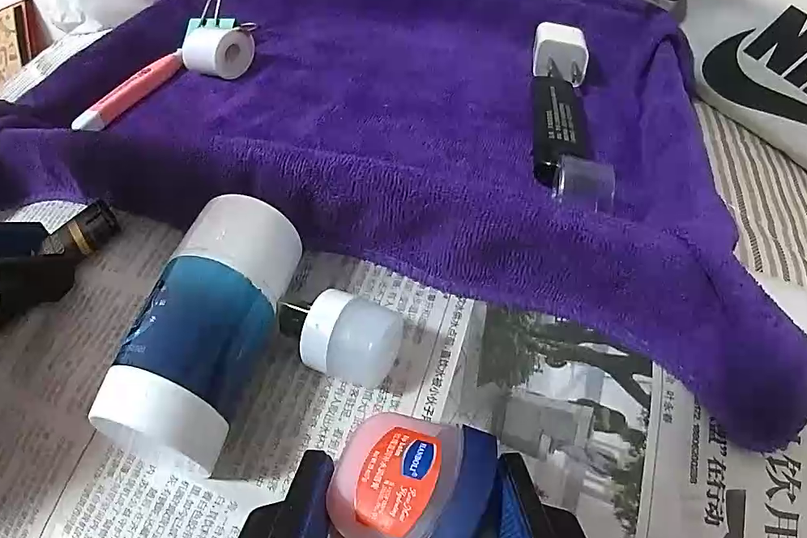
- To approach the small pink Vaseline jar seen at x=395, y=490 from the side facing the blue bottle seen at x=201, y=324, do I come in from the left or right, in the camera view?
- Left
- If this photo were rotated 90 degrees clockwise, would the small white plug light seen at x=351, y=336 be above or below the blue bottle seen at x=201, y=324?
- Below
